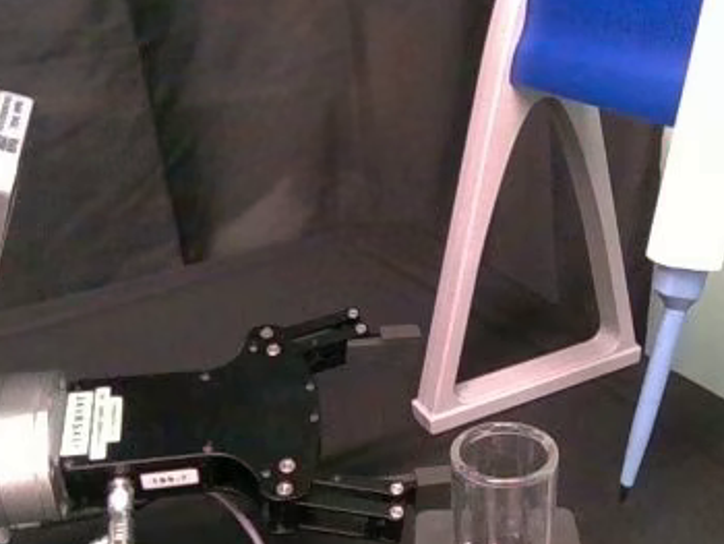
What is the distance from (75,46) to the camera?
664mm

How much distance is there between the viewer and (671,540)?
0.408m

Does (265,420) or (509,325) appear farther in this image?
(509,325)

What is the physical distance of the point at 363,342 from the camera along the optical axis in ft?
1.235

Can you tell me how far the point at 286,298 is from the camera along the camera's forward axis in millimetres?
692

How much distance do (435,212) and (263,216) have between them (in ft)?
0.596

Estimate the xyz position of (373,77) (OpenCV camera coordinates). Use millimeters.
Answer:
(12, -186, 780)

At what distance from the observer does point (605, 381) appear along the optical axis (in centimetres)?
54.8

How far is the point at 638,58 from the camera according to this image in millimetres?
353

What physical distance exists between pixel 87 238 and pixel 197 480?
0.463 m

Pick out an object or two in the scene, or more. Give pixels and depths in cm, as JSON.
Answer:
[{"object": "tube", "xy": [501, 532], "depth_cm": 13.1}]

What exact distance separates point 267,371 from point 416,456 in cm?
17.0

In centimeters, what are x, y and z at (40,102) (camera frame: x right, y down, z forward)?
(-25.4, -13.5, 66.8)

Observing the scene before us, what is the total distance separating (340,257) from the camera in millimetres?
754

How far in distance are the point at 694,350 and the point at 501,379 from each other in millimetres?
500

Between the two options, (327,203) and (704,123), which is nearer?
(704,123)

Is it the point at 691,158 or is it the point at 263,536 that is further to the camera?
the point at 263,536

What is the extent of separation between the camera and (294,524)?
31.5 centimetres
